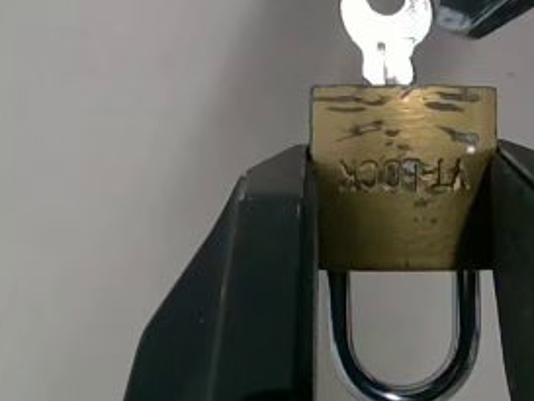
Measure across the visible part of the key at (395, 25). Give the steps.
Actual size: about 1.1 cm
Opposite edges: (345, 25), (431, 25)
Apparent size = 431 - 345 = 86 px
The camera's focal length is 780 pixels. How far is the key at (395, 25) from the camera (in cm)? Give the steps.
Depth = focal length * actual size / apparent size = 780 * 1.1 / 86 = 10.0 cm
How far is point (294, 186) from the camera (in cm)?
8.5
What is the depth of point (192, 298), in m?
0.070
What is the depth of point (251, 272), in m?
0.070
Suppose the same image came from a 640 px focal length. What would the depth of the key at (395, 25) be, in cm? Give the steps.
Depth = focal length * actual size / apparent size = 640 * 1.1 / 86 = 8.2 cm
